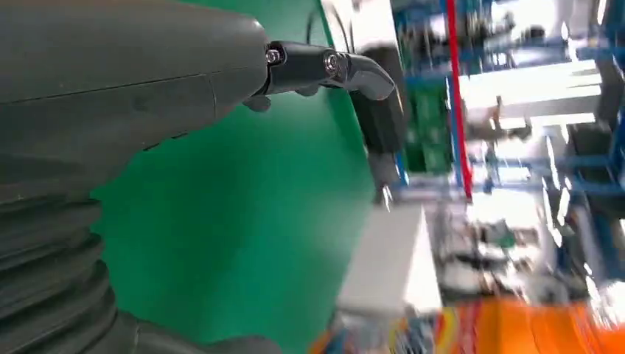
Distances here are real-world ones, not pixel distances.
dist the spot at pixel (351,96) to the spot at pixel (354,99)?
1.6 cm.

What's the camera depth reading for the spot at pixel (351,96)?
80.9 cm.

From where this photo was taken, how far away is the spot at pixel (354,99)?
79.8 cm.

